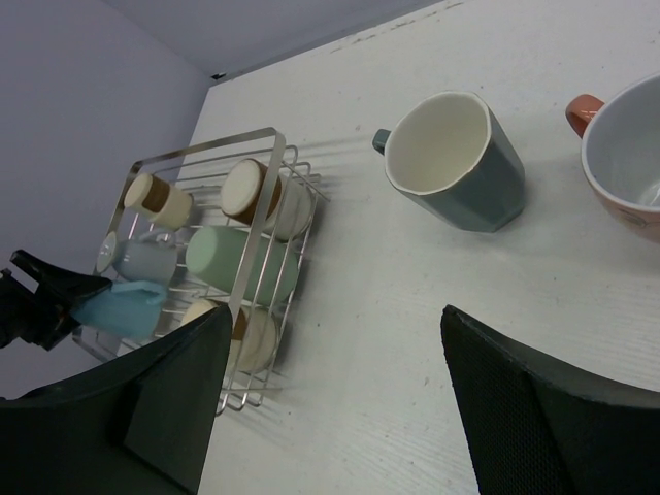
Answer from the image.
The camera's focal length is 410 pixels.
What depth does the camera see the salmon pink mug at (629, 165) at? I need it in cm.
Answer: 26.1 centimeters
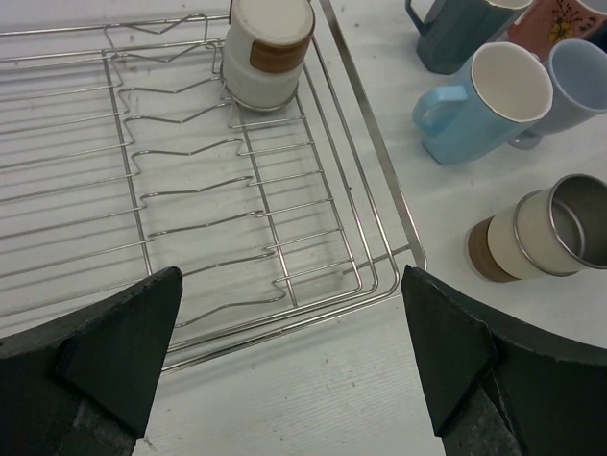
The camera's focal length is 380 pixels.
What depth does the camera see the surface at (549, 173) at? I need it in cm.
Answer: 44.2 centimeters
